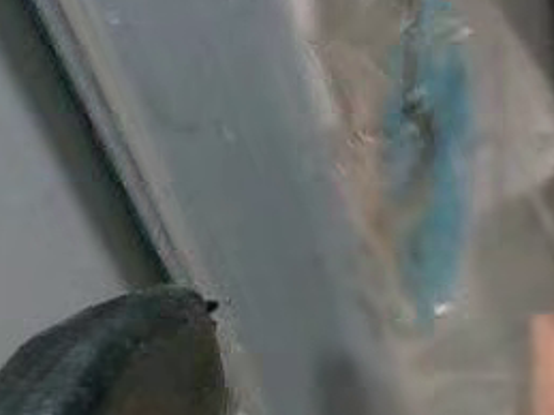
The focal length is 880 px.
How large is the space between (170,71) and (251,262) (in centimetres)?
3.7

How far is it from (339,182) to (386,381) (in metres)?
0.05

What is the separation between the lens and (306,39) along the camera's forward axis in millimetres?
142

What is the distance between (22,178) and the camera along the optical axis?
0.15m

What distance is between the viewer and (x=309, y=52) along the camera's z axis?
143 mm

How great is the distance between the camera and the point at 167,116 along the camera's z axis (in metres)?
0.14

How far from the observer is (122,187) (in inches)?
6.14

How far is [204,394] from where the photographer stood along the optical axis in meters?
0.11

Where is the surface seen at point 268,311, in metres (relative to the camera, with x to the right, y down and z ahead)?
(-0.001, 0.019, 0.162)

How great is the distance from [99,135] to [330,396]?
2.64 inches

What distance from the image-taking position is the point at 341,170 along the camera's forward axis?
152mm

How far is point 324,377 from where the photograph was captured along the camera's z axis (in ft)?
0.56

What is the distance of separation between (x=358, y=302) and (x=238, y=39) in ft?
0.18

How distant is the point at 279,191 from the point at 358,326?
0.109 ft

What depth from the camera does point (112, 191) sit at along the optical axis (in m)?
0.16

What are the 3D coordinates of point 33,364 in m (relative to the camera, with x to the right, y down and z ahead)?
(-0.020, 0.013, 0.077)

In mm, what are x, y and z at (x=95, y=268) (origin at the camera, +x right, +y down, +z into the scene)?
(-32, 11, 164)
